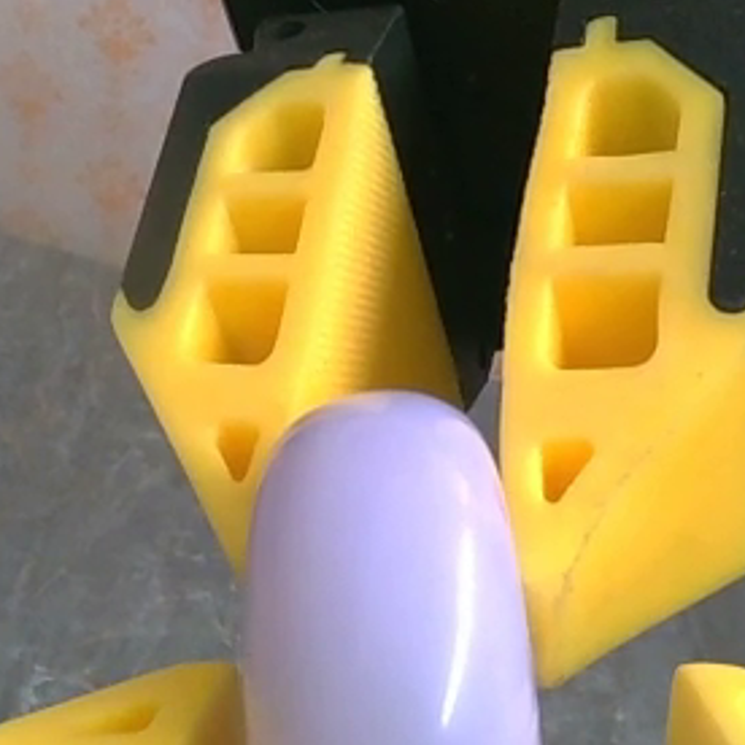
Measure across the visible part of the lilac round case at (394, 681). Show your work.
Physical size ≈ 1.9 cm
Opposite edges: (246, 695), (531, 670)
Size in pixels = √((531 − 246)² + (695 − 670)²) = 286 px
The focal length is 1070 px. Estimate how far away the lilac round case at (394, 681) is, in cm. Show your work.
Distance from the camera = focal length × physical size / size in pixels = 1070 × 1.9 / 286 = 7.1 cm
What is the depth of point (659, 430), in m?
0.090
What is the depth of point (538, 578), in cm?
8.8
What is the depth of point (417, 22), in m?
0.143
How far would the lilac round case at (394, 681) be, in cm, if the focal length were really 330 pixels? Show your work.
Distance from the camera = focal length × physical size / size in pixels = 330 × 1.9 / 286 = 2.2 cm
